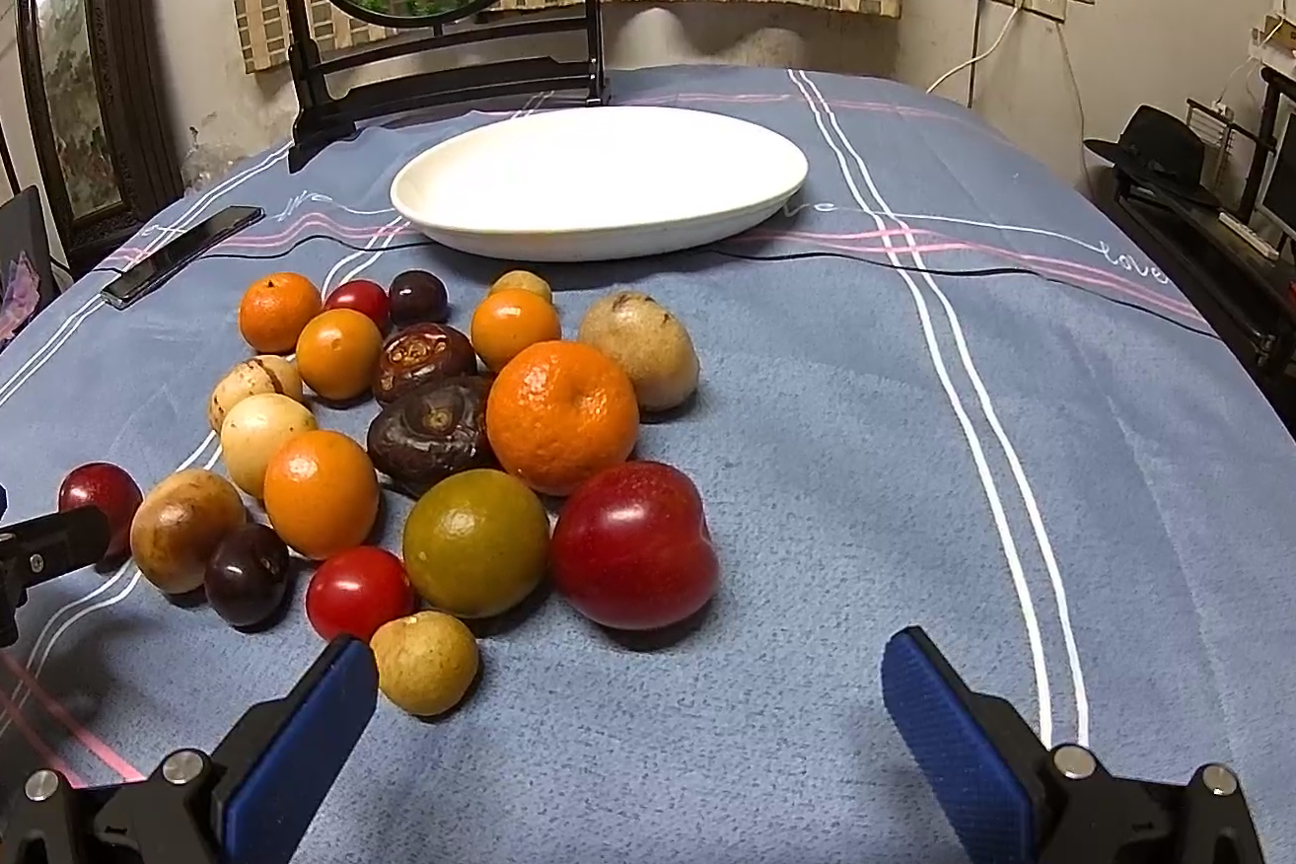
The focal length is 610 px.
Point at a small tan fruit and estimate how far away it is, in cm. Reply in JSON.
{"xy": [424, 665], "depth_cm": 12.8}
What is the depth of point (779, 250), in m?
0.294
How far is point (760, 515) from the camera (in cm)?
17.7
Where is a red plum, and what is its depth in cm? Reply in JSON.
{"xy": [636, 544], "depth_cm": 13.4}
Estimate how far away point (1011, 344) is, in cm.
22.9
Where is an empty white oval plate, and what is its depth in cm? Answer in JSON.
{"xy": [602, 180], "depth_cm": 37.5}
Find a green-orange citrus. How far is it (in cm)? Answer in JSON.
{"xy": [475, 544], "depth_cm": 13.8}
